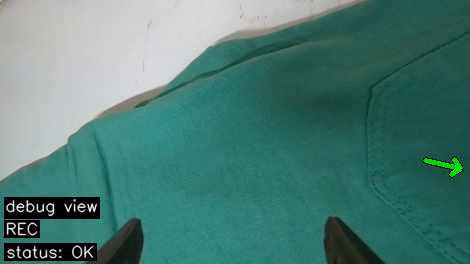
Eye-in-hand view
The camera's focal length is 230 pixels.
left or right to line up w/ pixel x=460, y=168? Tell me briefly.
Easy: right.
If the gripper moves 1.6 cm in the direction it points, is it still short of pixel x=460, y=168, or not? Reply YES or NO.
YES
